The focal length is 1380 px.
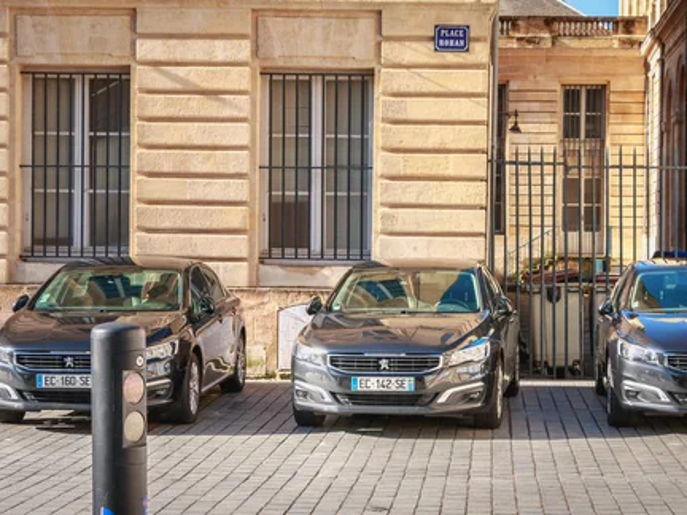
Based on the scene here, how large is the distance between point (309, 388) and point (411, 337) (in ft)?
3.03

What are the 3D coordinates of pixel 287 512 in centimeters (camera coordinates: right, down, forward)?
(-33, 148, 805)

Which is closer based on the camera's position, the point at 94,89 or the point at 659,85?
the point at 94,89

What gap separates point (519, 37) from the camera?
4423 cm

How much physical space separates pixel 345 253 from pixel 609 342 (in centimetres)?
518

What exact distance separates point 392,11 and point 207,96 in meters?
2.34

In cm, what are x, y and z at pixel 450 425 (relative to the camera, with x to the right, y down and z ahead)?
(93, 145, 1190)

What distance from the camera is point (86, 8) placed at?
16227 mm

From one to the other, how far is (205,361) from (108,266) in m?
1.45

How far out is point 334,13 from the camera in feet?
52.5

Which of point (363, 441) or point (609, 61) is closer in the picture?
point (363, 441)

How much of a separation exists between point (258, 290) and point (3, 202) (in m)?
3.23

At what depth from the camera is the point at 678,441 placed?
10920 millimetres

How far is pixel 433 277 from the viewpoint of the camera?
12775mm

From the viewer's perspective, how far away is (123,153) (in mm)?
16809

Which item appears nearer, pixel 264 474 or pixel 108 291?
pixel 264 474

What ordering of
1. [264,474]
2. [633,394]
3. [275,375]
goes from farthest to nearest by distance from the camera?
[275,375], [633,394], [264,474]

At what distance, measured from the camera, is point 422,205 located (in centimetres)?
1579

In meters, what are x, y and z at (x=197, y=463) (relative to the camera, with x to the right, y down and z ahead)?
(-1.04, 1.47, 9.92)

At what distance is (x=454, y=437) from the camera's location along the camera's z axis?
36.6 ft

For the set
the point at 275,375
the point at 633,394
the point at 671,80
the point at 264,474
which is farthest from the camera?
the point at 671,80

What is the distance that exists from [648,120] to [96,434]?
41188 mm

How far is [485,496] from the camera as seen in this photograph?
8568 millimetres
